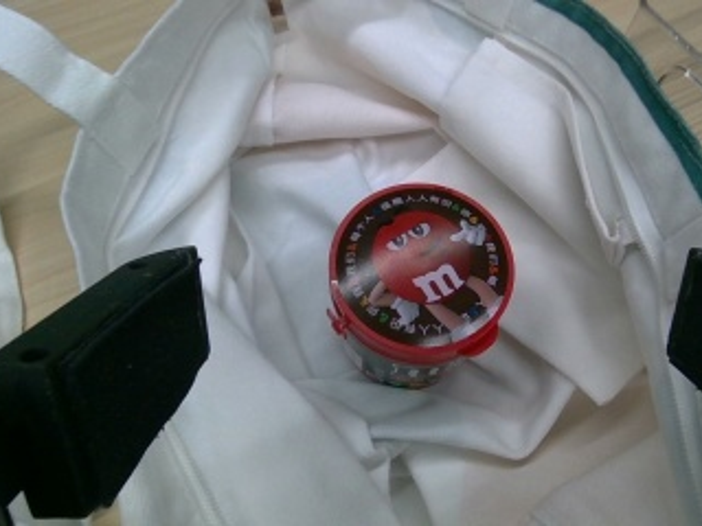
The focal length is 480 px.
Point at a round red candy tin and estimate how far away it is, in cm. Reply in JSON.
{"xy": [422, 257], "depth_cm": 16.3}
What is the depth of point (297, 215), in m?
0.257
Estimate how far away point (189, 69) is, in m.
0.212
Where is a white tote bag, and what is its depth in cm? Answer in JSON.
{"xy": [490, 97], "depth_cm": 24.0}
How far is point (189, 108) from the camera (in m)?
0.216
